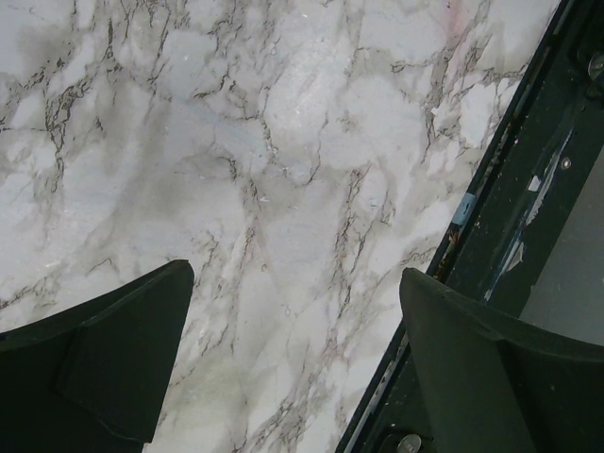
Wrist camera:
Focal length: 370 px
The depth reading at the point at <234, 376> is 11 in.
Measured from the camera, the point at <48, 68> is 8 in away.
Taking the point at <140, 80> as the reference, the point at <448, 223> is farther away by 5 in.
